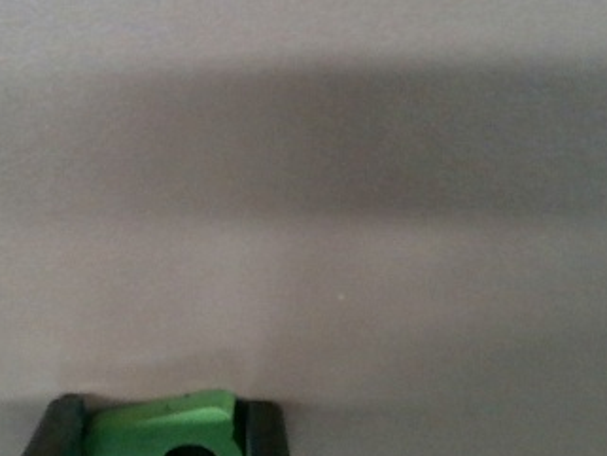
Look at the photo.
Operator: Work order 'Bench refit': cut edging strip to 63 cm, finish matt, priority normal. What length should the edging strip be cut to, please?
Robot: 63 cm
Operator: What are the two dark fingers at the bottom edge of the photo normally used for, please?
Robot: Gripping and holding things
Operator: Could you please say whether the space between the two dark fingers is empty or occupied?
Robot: The space is occupied by a green object.
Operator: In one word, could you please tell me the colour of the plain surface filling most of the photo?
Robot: Grey
Operator: From where this photo was taken, how far away is the point at column 551, row 4? (in metres)
Robot: 0.135
Operator: Relative to the camera, is the spot at column 173, row 455 nearer than the point at column 48, row 108?
Robot: No.
